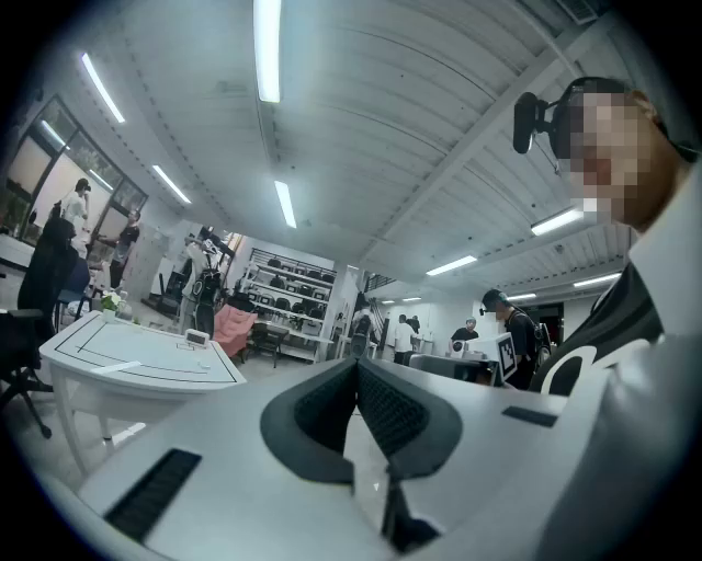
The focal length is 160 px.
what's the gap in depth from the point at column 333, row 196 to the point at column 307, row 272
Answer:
158 cm.
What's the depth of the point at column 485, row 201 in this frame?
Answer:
173 cm.
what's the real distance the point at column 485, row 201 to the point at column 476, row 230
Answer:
69 cm.
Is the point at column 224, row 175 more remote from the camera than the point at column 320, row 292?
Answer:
No.
